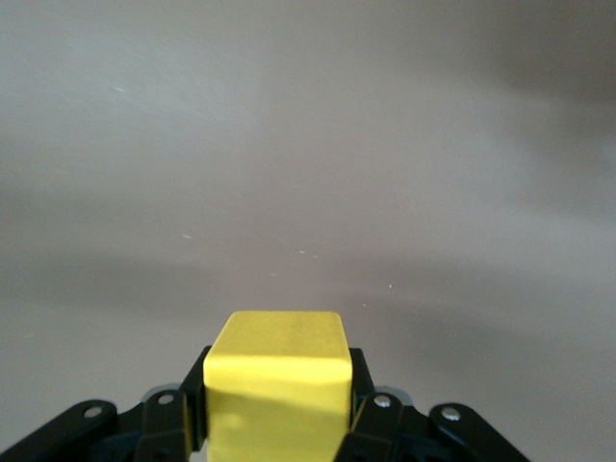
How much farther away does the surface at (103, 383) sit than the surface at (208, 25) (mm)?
59 millimetres
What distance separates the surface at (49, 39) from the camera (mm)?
325 millimetres
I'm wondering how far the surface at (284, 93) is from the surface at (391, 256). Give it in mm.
179 millimetres
